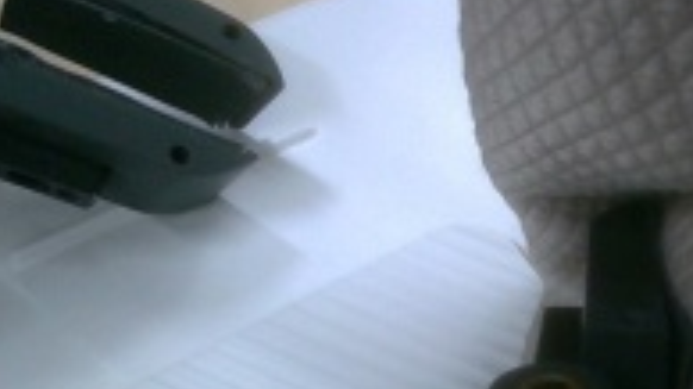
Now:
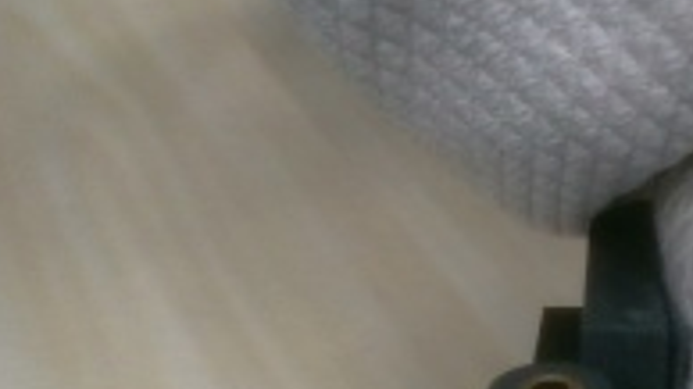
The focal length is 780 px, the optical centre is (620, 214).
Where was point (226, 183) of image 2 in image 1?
out of view
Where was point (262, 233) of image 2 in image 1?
out of view
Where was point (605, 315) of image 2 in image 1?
on the gripper
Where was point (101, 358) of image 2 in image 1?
out of view
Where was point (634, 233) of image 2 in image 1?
on the gripper
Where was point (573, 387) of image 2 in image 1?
on the gripper
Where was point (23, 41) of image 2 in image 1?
out of view
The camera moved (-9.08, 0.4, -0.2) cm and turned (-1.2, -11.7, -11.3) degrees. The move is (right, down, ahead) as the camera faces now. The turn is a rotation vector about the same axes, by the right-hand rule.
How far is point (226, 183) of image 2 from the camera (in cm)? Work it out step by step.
Match in image 1: out of view, so can't triangulate
Depth by eye ≈ 16.4 cm
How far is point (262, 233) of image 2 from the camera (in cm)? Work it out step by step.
Match in image 1: out of view, so can't triangulate
Depth by eye ≈ 15.7 cm
